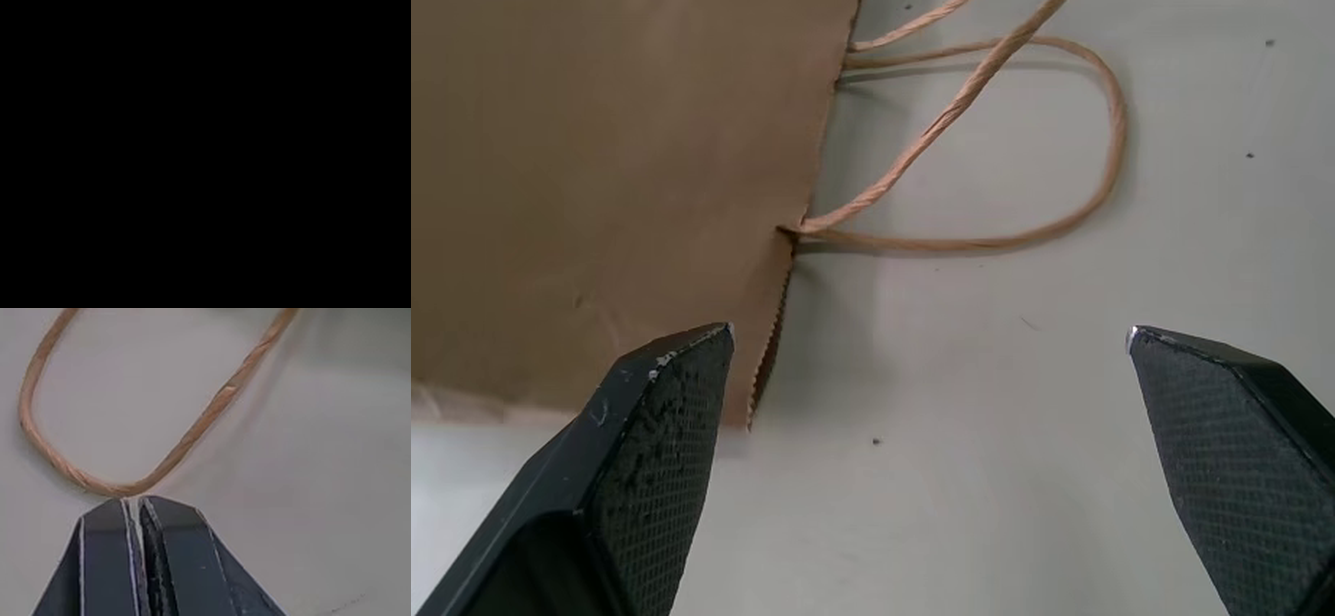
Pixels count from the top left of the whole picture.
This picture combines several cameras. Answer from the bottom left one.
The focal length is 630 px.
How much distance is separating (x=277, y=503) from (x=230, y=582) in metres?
0.08

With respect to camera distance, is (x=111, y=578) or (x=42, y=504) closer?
(x=111, y=578)

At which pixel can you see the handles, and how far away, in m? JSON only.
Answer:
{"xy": [108, 389], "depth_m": 0.188}

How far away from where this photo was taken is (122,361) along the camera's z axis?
0.626ft

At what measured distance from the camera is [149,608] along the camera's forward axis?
2.79 inches

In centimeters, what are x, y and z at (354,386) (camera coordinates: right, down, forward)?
(3.5, -1.8, 16.0)

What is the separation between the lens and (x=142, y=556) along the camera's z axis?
0.259ft

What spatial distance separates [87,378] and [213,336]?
42 mm

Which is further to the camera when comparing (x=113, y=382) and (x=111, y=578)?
(x=113, y=382)

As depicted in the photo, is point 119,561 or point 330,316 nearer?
point 119,561

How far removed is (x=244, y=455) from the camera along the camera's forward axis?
16.2 cm

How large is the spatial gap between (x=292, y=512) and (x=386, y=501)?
0.02m

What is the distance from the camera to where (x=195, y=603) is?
0.227 ft

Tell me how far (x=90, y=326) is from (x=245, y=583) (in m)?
0.15

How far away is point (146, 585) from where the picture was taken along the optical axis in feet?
0.24

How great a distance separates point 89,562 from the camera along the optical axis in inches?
2.89

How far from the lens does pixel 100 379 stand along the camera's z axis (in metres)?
0.19

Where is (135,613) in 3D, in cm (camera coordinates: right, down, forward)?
(-0.8, 1.7, 6.7)
